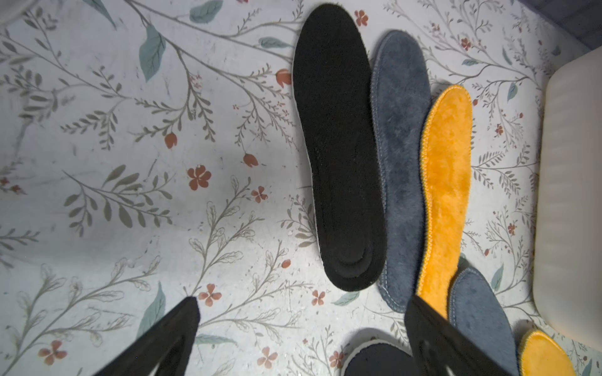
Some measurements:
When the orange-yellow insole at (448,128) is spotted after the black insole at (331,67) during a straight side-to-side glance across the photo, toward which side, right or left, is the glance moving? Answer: right
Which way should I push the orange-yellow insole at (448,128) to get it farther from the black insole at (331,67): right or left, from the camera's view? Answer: right
